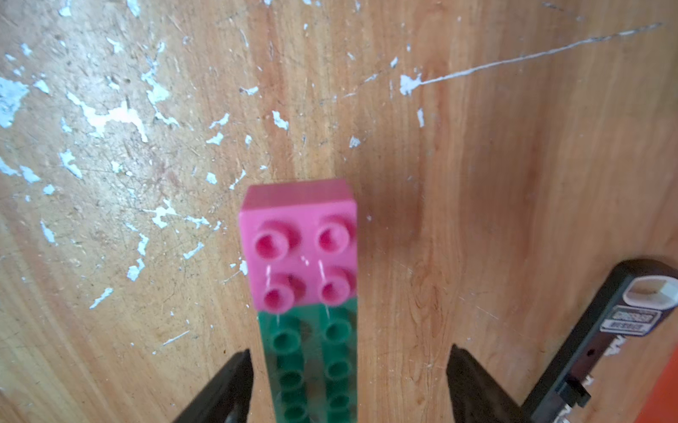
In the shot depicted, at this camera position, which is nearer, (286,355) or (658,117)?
(286,355)

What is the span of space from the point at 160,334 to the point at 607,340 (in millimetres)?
402

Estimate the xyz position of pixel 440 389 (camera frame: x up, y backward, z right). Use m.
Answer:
(-0.165, -0.285, 0.102)

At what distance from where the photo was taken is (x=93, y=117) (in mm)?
145

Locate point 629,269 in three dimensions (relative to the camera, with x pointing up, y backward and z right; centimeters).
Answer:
(-4.9, -24.9, 26.3)

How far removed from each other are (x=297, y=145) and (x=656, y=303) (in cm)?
37.1

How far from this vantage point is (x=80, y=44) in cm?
13.2

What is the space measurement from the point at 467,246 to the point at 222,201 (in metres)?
0.177

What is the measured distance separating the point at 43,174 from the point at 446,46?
0.729ft

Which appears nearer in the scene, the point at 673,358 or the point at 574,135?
the point at 574,135

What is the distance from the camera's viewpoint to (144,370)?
212mm

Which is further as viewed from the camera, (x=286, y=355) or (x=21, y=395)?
(x=21, y=395)

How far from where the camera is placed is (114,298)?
0.186 m

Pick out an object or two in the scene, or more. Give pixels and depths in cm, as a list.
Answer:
- pink square brick (300, 246): 8.1 cm

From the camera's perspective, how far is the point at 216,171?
6.49 inches

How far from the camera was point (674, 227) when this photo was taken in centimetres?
25.3

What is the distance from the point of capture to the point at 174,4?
0.432 feet

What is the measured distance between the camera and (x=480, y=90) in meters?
0.171
